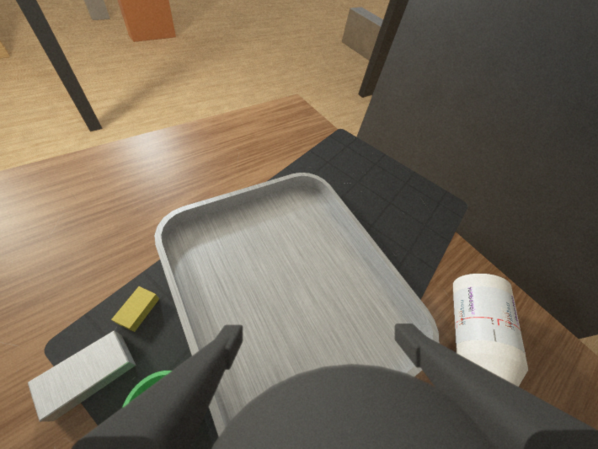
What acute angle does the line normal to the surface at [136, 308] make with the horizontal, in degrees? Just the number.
90

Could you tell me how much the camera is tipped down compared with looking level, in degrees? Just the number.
54

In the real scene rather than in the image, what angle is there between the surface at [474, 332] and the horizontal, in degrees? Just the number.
59

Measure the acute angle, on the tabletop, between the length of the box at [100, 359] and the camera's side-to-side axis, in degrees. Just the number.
40

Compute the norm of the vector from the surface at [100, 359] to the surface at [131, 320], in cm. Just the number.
3.4

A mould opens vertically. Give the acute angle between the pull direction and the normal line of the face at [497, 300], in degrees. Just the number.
12

